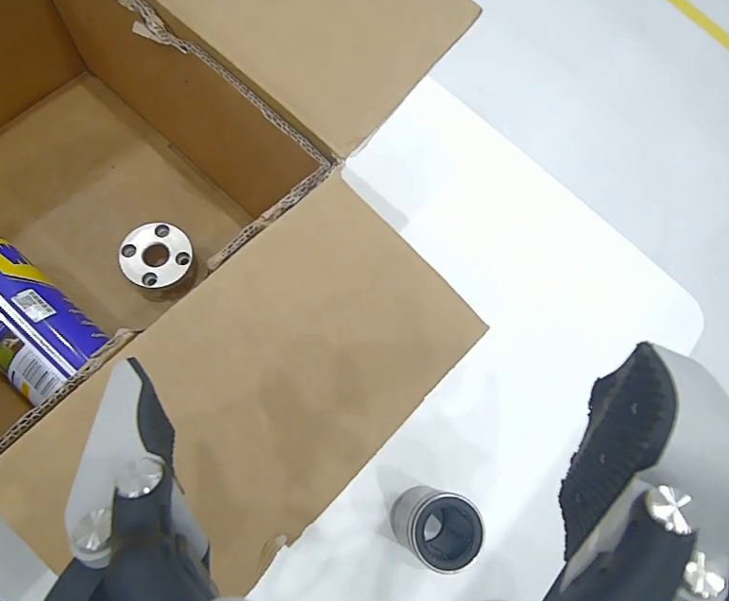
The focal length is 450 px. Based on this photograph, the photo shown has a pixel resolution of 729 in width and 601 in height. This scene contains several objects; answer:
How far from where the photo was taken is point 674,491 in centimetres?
6.8

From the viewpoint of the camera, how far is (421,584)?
1.093ft

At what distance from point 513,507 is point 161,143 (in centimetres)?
44.8

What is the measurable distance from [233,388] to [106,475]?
0.128m

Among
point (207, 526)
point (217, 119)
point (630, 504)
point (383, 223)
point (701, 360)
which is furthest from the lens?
point (701, 360)

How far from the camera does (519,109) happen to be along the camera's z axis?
1.426 meters

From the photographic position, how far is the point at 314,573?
12.86 inches

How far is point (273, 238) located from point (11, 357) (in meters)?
0.198

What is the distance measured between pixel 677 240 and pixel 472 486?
1.327 m

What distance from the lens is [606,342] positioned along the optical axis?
0.422m

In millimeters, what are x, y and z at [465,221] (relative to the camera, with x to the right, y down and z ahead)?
(94, -75, 443)

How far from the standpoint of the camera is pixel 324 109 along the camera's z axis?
10.12 inches

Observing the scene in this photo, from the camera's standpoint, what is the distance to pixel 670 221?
1.344 m

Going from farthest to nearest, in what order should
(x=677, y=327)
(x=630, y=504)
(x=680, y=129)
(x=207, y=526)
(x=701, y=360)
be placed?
1. (x=680, y=129)
2. (x=701, y=360)
3. (x=677, y=327)
4. (x=207, y=526)
5. (x=630, y=504)

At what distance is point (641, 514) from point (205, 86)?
32.2cm

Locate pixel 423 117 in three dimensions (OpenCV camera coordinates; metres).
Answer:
(0.057, -0.186, 0.475)

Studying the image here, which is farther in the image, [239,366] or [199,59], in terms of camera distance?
[199,59]

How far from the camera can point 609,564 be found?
0.214 feet

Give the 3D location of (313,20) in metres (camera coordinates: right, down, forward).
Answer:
(-0.030, -0.156, 0.263)

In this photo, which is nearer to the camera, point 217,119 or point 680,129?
point 217,119

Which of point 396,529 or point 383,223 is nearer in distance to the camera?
point 383,223

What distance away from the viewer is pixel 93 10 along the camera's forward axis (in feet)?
1.094

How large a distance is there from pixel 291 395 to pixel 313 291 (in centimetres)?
5.4
